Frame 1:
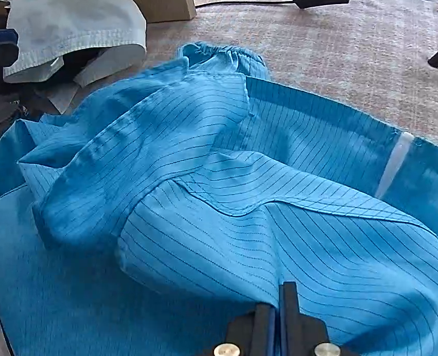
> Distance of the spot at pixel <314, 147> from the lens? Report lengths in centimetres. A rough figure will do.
23
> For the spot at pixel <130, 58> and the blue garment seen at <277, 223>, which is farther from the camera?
spot at pixel <130, 58>
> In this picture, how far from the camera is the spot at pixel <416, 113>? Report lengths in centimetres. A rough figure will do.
24
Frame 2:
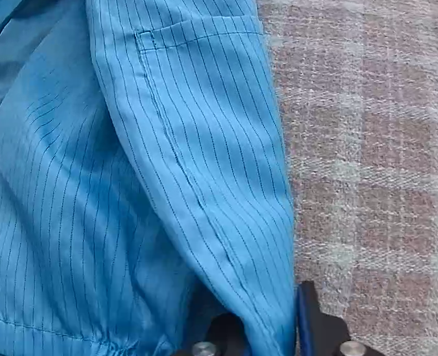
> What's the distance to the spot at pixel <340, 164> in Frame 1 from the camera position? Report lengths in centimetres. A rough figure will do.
22
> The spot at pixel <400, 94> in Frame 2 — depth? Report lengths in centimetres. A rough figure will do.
16
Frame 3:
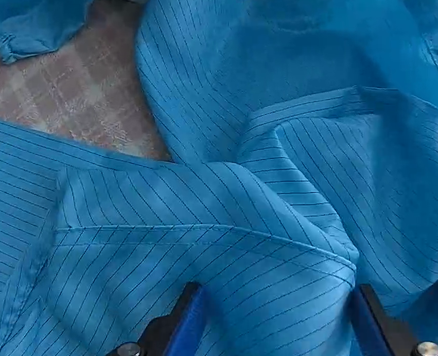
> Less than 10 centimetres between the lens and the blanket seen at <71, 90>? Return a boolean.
False
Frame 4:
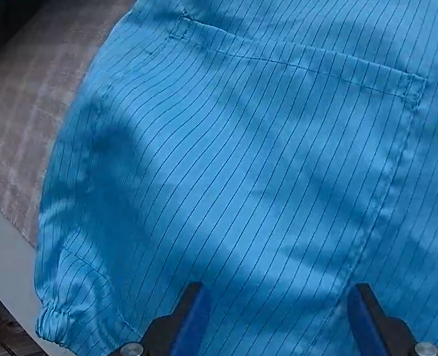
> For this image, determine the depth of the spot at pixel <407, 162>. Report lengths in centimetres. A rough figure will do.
11
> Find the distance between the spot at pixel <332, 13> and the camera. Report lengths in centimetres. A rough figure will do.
14
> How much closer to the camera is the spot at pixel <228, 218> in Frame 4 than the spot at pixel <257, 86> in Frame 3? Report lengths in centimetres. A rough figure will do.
5
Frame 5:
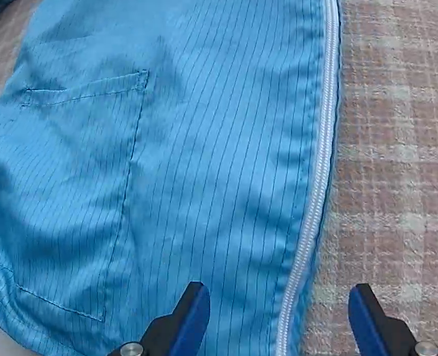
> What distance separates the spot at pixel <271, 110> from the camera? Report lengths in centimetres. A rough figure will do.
17
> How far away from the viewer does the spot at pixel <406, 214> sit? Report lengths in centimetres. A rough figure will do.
15
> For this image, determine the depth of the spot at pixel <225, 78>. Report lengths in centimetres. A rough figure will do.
19
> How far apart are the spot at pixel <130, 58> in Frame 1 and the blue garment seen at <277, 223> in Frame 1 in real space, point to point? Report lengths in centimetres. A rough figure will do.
32
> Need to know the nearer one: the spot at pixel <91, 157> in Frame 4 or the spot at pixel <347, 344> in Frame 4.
spot at pixel <347, 344> in Frame 4
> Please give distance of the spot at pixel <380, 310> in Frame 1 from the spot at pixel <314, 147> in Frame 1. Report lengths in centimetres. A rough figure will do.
15
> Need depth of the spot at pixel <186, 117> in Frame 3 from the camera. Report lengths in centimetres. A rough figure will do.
18
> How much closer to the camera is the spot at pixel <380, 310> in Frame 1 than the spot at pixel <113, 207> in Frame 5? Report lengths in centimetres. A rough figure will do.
9
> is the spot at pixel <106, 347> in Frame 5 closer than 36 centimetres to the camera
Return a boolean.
True
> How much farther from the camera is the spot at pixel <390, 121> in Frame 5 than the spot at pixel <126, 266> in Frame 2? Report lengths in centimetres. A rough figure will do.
3
